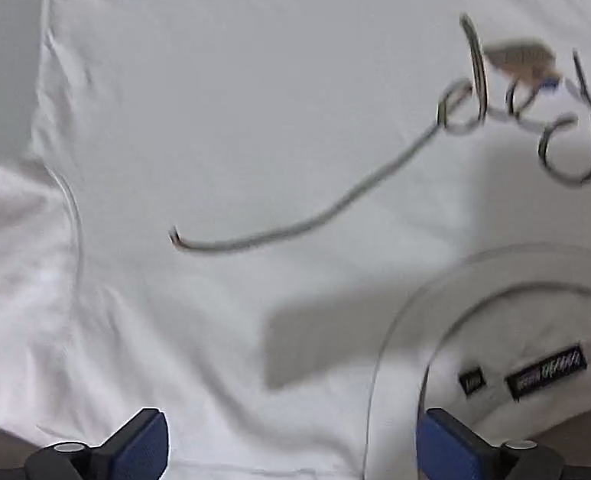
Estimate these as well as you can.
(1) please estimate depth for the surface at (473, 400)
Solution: 20.9cm
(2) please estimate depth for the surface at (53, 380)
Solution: 22.7cm
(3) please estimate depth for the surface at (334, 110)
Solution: 31.6cm
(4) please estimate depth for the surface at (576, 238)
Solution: 24.6cm
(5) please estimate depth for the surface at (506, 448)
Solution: 9.9cm
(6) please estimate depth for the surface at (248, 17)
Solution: 38.1cm
